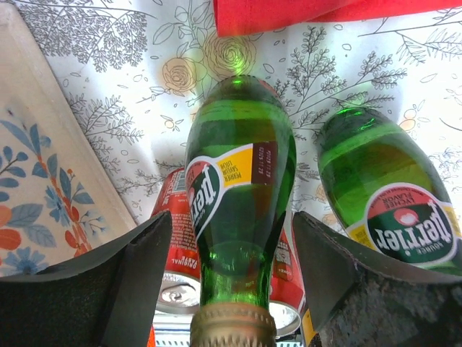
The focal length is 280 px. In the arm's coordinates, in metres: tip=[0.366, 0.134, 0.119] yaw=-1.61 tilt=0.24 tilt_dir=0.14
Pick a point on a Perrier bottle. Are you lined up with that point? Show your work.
Perrier bottle: pixel (241, 159)
Where the gripper would land: (239, 120)
Error right in the picture ≈ 0.005 m
Error up in the picture ≈ 0.032 m (measured parallel to the ground, though from here the point appears below the landing spot)
Picture right, in the arm's axes = (cos(yaw), sin(yaw)) = (cos(-1.61), sin(-1.61)) = (-0.039, -0.999)
Picture up, in the arm's axes = (-sin(yaw), cos(yaw)) = (0.999, -0.039)
Move = error right × picture right + error up × picture up = 0.005 × (-0.039, -0.999) + 0.032 × (0.999, -0.039) = (0.032, -0.006) m
Target = tip + move = (0.366, 0.134) + (0.032, -0.006) = (0.398, 0.128) m
Distance to move = √(0.032² + (-0.006)²) = 0.033 m
Lined up (within 0.02 m)? 0.033 ≥ 0.02, so no
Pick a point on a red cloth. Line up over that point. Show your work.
Red cloth: pixel (238, 17)
Where the gripper would land: (239, 120)
Error right in the picture ≈ 0.000 m
Error up in the picture ≈ 0.079 m
Picture right, in the arm's axes = (cos(yaw), sin(yaw)) = (cos(-1.61), sin(-1.61)) = (-0.039, -0.999)
Picture up, in the arm's axes = (-sin(yaw), cos(yaw)) = (0.999, -0.039)
Move = error right × picture right + error up × picture up = 0.000 × (-0.039, -0.999) + 0.079 × (0.999, -0.039) = (0.079, -0.003) m
Target = tip + move = (0.366, 0.134) + (0.079, -0.003) = (0.445, 0.131) m
Distance to move = √(0.079² + (-0.003)²) = 0.079 m
Lined up already (within 0.02 m)? 0.079 ≥ 0.02, so no
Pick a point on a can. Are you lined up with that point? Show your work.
Can: pixel (178, 298)
Where the gripper would land: (239, 120)
Error right in the picture ≈ -0.039 m
Error up in the picture ≈ -0.083 m
Picture right, in the arm's axes = (cos(yaw), sin(yaw)) = (cos(-1.61), sin(-1.61)) = (-0.039, -0.999)
Picture up, in the arm's axes = (-sin(yaw), cos(yaw)) = (0.999, -0.039)
Move = error right × picture right + error up × picture up = -0.039 × (-0.039, -0.999) + (-0.083) × (0.999, -0.039) = (-0.081, 0.042) m
Target = tip + move = (0.366, 0.134) + (-0.081, 0.042) = (0.285, 0.176) m
Distance to move = √((-0.081)² + 0.042²) = 0.091 m
Lined up (within 0.02 m)? 0.091 ≥ 0.02, so no
